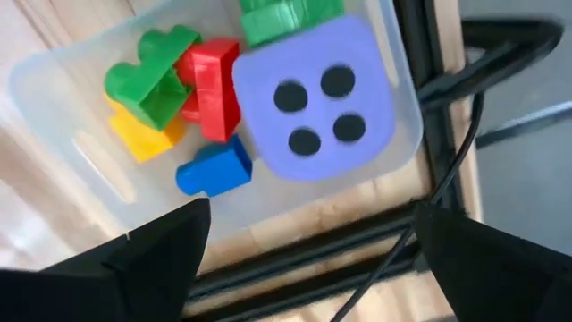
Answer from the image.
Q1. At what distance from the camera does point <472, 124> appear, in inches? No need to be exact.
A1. About 10 in

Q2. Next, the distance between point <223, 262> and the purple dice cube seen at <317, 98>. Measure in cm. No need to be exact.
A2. About 23 cm

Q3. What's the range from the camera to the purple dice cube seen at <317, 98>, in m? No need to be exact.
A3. About 0.15 m

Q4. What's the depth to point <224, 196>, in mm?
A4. About 273 mm

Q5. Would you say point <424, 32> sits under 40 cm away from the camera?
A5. Yes

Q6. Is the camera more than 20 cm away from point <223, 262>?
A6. Yes

